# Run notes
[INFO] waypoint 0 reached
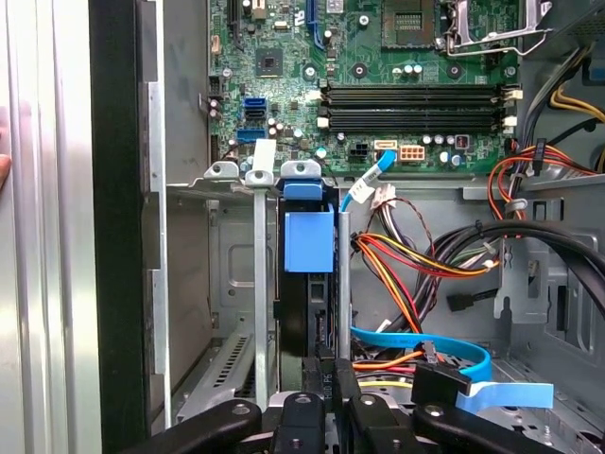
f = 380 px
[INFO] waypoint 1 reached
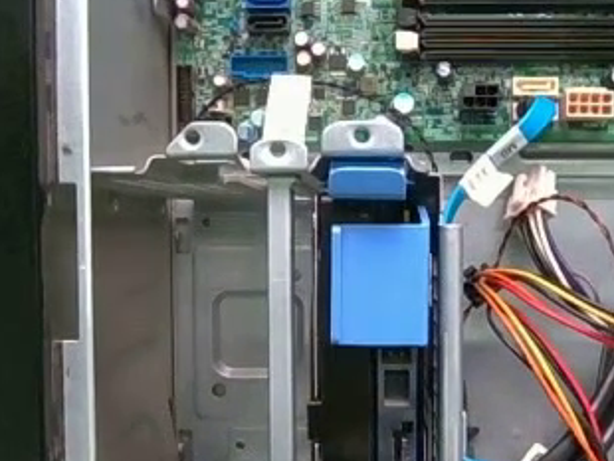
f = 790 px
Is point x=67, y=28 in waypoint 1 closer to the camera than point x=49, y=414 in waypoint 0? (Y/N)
Y.

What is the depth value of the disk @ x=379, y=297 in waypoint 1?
~0.167 metres.

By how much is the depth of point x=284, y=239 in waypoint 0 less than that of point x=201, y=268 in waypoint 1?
0.166 metres.

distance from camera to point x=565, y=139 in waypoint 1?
~0.304 metres.

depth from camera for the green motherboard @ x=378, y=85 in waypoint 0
~0.291 metres.

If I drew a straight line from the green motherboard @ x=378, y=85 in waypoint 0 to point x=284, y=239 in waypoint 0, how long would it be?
~0.187 metres.

